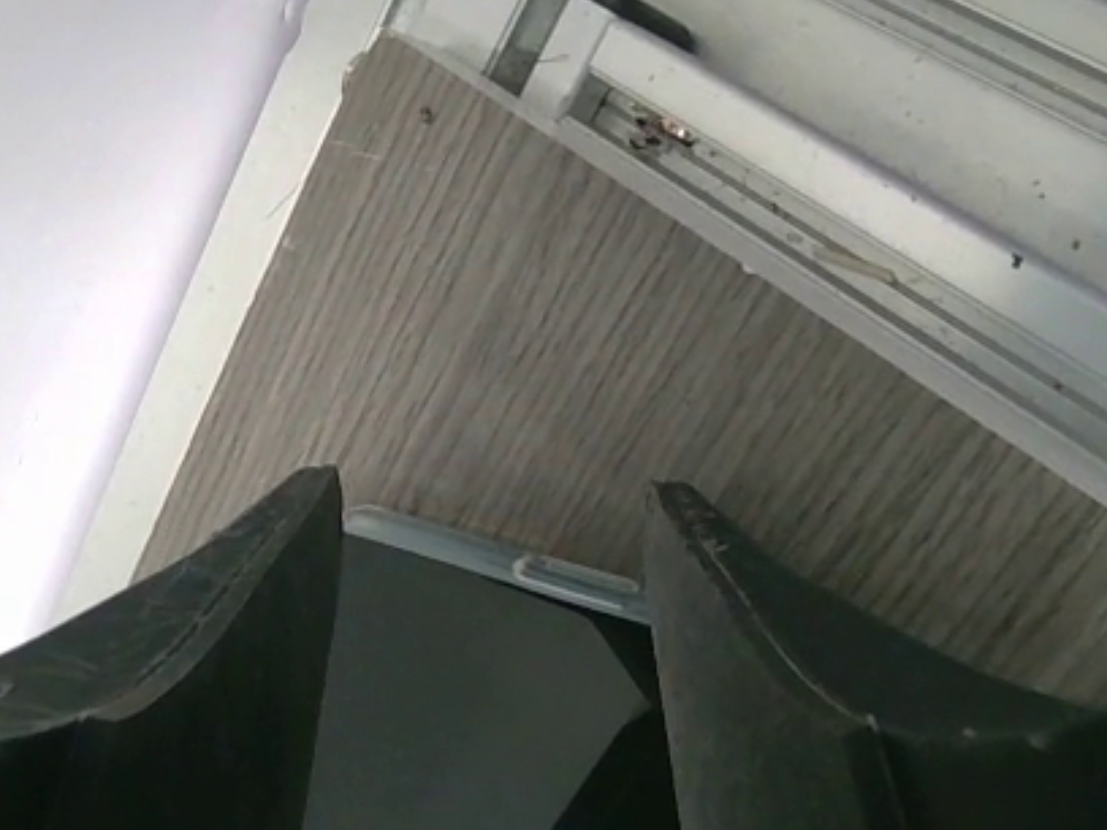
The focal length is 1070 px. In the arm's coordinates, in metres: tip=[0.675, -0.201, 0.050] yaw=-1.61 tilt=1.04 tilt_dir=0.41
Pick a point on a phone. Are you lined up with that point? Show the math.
Phone: at (451, 760)
Spot straight below the gripper: (585, 492)
Offset right in the image: about -0.020 m
Offset up in the image: about -0.045 m
Image right, in the arm's axes = (cos(yaw), sin(yaw)) = (cos(-1.61), sin(-1.61)) = (-0.039, -0.999)
Image up, in the arm's axes = (-sin(yaw), cos(yaw)) = (0.999, -0.039)
Move = offset right * image right + offset up * image up = -0.020 * (-0.039, -0.999) + (-0.045) * (0.999, -0.039) = (-0.044, 0.022) m
Goal = tip + move = (0.675, -0.201) + (-0.044, 0.022) = (0.631, -0.179) m
Length of the move = sqrt((-0.044)^2 + 0.022^2) = 0.049 m
Lined up (within 0.02 m)? 0.049 >= 0.02, so no
